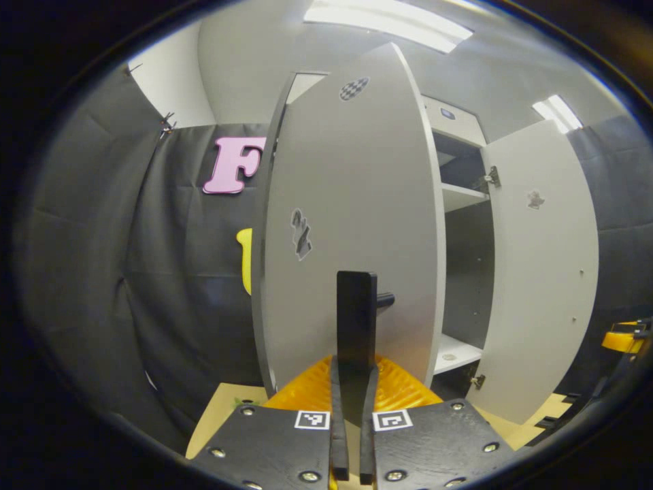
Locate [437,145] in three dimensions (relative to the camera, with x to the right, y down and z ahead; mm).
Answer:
(295, -316, 484)

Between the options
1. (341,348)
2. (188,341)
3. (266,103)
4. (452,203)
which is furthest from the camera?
(266,103)

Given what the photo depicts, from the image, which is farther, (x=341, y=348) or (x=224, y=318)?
(x=224, y=318)

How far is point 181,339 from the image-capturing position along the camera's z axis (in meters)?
0.73

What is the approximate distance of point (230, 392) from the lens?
0.68 metres

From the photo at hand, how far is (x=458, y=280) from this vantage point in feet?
1.83

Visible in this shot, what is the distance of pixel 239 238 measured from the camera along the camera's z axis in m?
0.84

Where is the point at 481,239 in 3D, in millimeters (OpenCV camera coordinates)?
(408, -18, 469)

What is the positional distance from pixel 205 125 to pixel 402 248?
117.6 cm

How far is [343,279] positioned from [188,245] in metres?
0.86

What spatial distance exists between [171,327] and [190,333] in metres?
0.10

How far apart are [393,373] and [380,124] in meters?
0.23

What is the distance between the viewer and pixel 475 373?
40.6 cm

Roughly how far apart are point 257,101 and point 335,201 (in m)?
2.21

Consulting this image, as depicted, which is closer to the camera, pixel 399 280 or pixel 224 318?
pixel 399 280

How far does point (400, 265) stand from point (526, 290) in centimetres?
41.2

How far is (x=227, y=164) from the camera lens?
0.84 metres

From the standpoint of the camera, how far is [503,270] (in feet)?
1.28

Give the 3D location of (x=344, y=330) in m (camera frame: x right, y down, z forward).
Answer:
(0.011, 0.066, 0.137)

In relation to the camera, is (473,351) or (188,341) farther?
(188,341)

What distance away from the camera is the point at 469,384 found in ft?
1.36

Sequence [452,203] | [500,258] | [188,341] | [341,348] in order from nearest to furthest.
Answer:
[341,348] < [500,258] < [452,203] < [188,341]

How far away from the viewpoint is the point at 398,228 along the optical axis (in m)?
0.16
